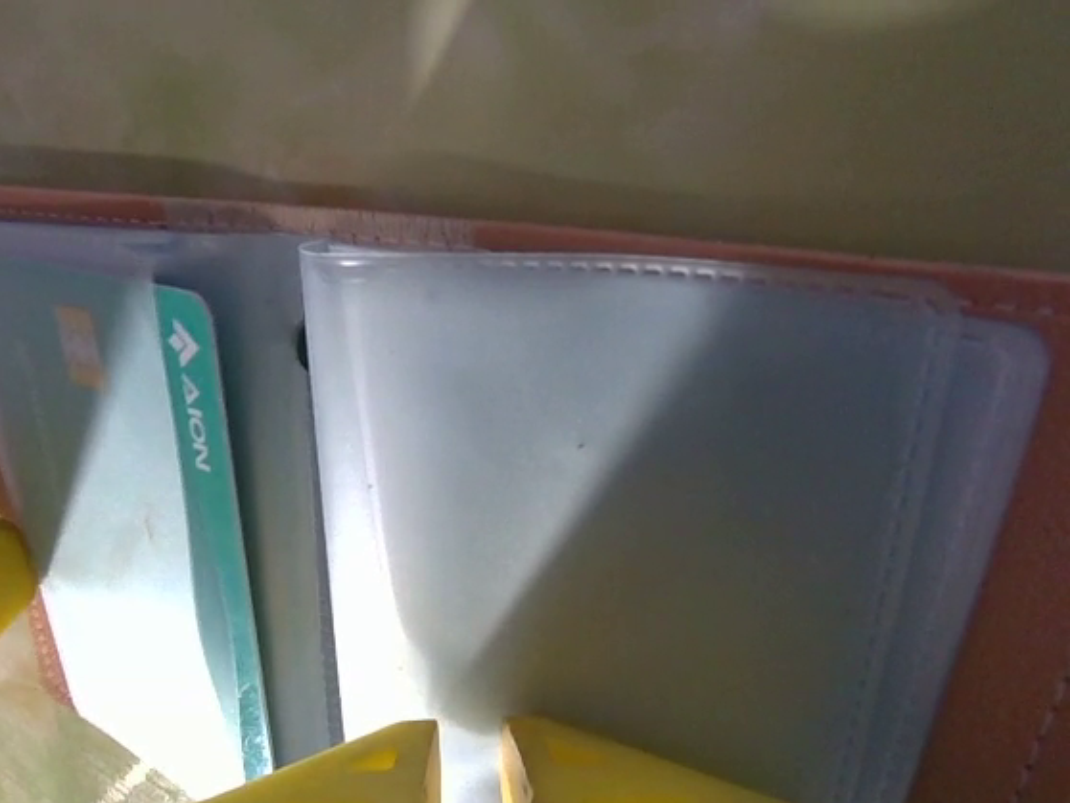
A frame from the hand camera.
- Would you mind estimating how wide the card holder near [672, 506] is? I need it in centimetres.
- 6.5 cm
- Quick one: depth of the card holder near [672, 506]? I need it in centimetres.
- 6.9 cm
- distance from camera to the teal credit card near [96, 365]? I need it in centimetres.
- 10.0 cm
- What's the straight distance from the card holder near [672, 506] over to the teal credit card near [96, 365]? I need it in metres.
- 0.077 m
